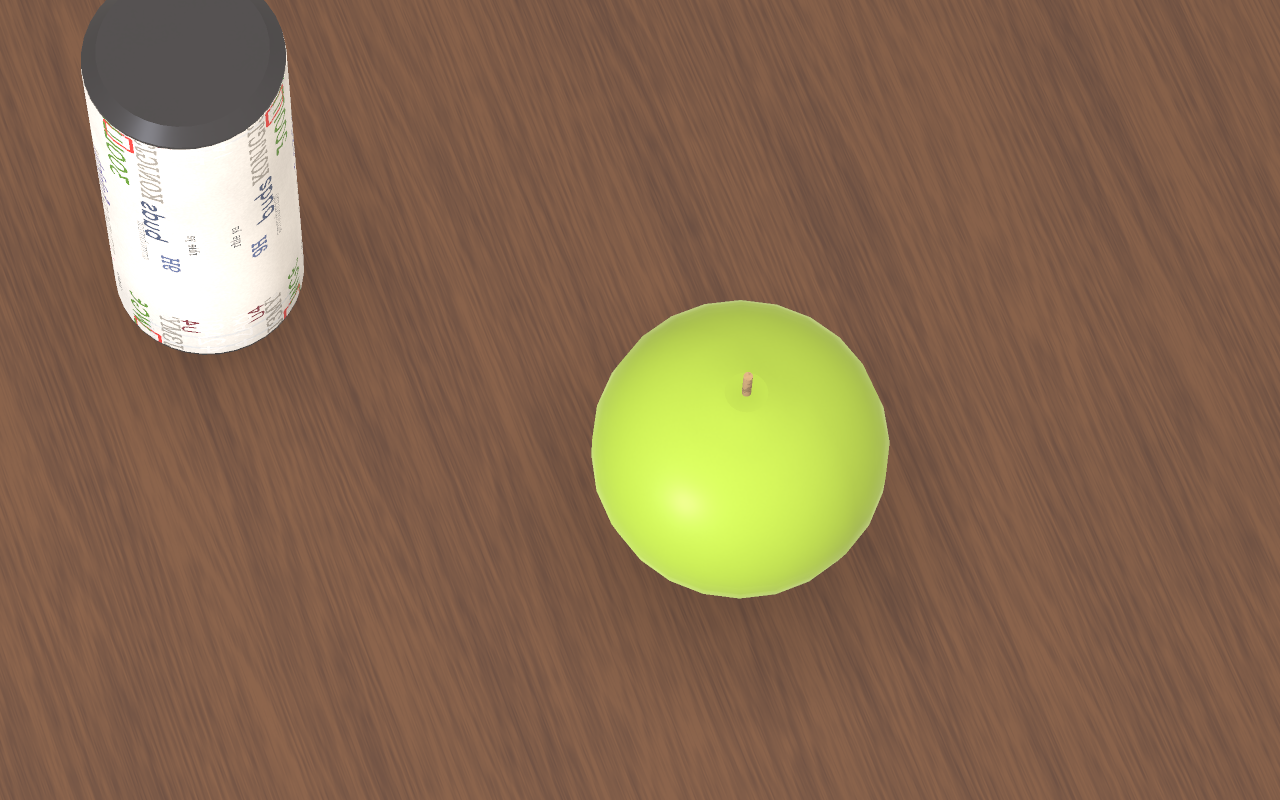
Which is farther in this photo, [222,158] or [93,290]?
[93,290]

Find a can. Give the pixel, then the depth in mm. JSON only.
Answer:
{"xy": [196, 167], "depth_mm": 1261}

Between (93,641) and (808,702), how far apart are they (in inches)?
7.72

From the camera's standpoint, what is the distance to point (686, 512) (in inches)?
50.70

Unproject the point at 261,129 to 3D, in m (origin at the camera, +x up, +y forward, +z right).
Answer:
(0.070, 1.261, -0.098)

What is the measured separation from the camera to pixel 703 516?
1287mm

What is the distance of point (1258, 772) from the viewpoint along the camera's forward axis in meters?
1.326

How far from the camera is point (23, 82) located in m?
1.404

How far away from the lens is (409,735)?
1324 millimetres

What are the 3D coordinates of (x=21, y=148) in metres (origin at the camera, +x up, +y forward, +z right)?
(0.072, 1.395, -0.177)

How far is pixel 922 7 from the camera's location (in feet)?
4.664

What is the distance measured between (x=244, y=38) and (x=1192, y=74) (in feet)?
1.000

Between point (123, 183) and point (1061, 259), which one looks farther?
point (1061, 259)

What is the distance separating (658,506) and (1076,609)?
13.0cm

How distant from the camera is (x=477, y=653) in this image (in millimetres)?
1335

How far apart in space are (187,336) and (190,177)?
98 millimetres

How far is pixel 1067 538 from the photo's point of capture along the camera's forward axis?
135.3cm
